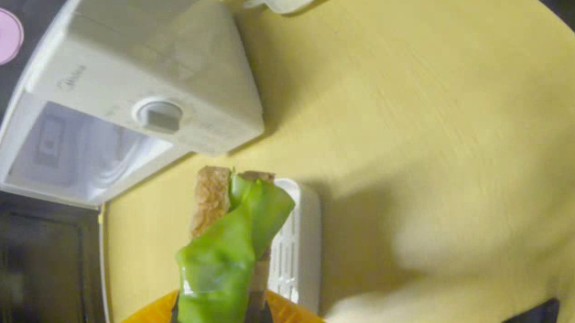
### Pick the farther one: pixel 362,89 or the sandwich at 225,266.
pixel 362,89

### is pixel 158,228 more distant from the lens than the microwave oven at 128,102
yes

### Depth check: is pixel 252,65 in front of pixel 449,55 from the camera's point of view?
no

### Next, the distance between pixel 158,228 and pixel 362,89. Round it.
approximately 34 cm

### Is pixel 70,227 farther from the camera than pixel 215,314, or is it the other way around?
pixel 70,227

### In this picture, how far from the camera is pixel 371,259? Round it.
approximately 23 cm

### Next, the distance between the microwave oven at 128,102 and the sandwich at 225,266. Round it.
approximately 19 cm

